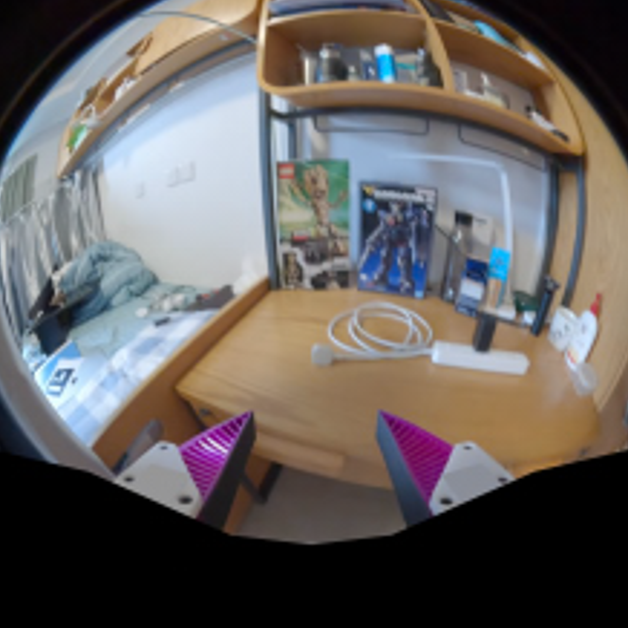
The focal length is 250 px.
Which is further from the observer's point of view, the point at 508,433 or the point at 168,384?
the point at 168,384

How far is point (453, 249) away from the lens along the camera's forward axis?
22.00 inches

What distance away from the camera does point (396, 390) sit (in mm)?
381

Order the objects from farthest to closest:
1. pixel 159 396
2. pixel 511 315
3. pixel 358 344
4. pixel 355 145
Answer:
pixel 355 145
pixel 511 315
pixel 358 344
pixel 159 396

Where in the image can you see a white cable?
(373, 329)

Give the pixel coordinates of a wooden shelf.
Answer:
(393, 99)

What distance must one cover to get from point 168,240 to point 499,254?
1.327 metres

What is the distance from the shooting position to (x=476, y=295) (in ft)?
1.731

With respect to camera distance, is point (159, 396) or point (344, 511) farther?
point (344, 511)

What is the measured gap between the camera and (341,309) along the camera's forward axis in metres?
0.612

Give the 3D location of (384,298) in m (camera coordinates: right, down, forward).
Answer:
(0.190, -0.043, 0.659)

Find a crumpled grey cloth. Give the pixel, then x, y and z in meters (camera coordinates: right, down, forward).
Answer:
(99, 286), at (-1.161, -0.152, 0.974)

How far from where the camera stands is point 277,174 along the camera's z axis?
572 mm

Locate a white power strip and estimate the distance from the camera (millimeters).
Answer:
(482,358), 391 millimeters

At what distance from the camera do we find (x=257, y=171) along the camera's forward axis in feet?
2.535

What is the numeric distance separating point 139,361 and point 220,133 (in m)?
0.840

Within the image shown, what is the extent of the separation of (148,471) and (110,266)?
153.7 centimetres

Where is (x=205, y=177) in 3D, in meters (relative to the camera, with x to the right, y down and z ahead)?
(-0.432, -0.551, 0.835)

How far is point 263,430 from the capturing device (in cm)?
34.0

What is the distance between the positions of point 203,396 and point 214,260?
0.775 m

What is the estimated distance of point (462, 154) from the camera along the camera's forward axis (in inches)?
21.13
